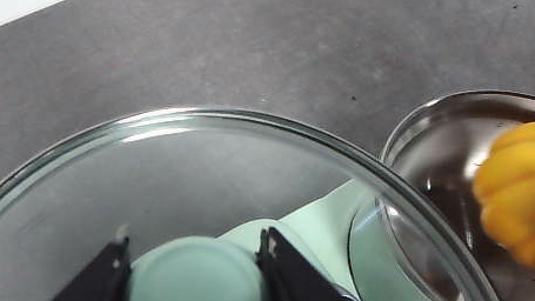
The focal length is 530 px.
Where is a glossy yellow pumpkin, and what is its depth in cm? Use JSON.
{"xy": [520, 179], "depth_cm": 28.1}
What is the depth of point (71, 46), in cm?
57.9
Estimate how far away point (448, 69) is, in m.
0.53
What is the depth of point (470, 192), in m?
0.34
